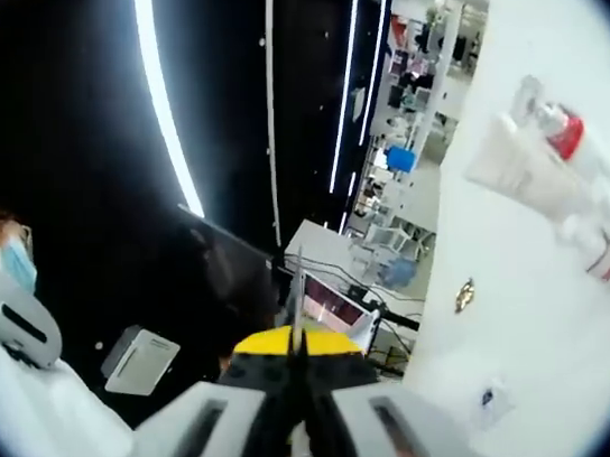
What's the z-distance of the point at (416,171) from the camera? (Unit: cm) Roughly 249.9 cm.
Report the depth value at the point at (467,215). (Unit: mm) Roughly 526 mm.
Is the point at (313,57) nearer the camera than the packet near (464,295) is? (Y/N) N.
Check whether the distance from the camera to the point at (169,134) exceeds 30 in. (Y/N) Y.
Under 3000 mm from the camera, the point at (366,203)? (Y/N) N.
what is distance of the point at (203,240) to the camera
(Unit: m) Roughly 0.698 m.
